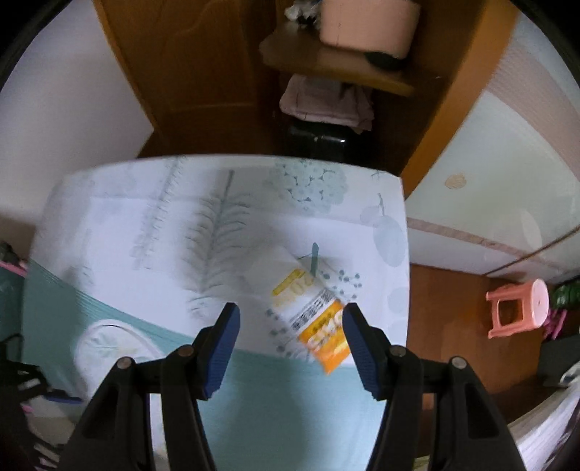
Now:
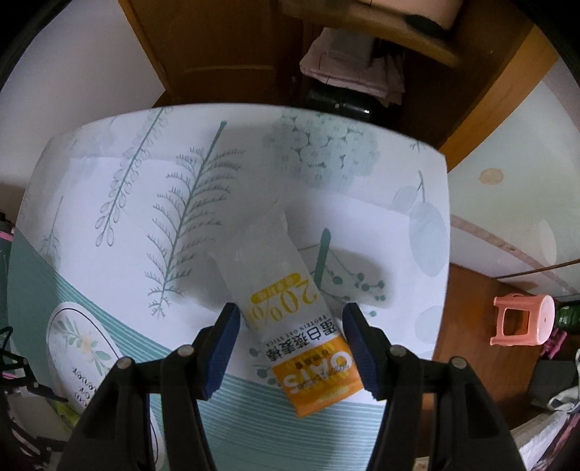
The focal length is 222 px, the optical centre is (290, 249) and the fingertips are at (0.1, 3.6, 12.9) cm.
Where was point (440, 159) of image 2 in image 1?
[396, 182]
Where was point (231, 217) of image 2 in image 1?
[248, 241]
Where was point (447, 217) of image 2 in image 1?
[404, 223]
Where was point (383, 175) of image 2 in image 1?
[352, 200]
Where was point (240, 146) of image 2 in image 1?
[247, 189]
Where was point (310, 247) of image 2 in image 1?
[305, 256]
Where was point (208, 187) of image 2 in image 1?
[228, 221]
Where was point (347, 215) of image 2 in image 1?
[328, 232]
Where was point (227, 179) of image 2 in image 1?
[241, 214]
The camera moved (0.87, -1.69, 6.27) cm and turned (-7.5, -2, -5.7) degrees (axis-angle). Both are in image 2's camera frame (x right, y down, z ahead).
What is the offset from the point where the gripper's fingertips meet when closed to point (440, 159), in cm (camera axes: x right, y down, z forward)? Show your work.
In image 1: (396, 182)
Lens distortion: too large to triangulate
Depth: about 14.9 cm
Right of the camera: about 13.1 cm
Down from the camera: about -7.8 cm
Offset = (right, down, depth) - fingertips = (13.1, -7.8, 14.9) - (0.1, 3.6, 12.9) = (13.0, -11.4, 2.0) cm
Between the fingers? no
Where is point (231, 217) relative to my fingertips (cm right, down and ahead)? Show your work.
In image 1: (248, 241)
Lens distortion: small
With the camera's turn undone = (248, 241) rotated by (7.5, 2, 5.7) degrees = (258, 208)
Disparity in x = 258 - 231 = 27 px
Pixels from centre = 258 - 290 = -32 px
Depth = (focal length * move right - pixels from centre * move ahead) / disparity = (222 * 0.87 - (-32) * 6.27) / 27 = (193.14 - (-200.64)) / 27 = 393.78 / 27 = 14.6 cm
Right of the camera = (x - centre x) * depth / focal length = (231 - 290) * 14.6 / 222 = -3.9 cm
Down from the camera = (y - centre y) * depth / focal length = (217 - 249) * 14.6 / 222 = -2.1 cm
Offset = (right, down, depth) - fingertips = (-3.9, -2.1, 14.6) - (0.1, 3.6, 12.9) = (-4.0, -5.7, 1.7) cm
Between the fingers? no
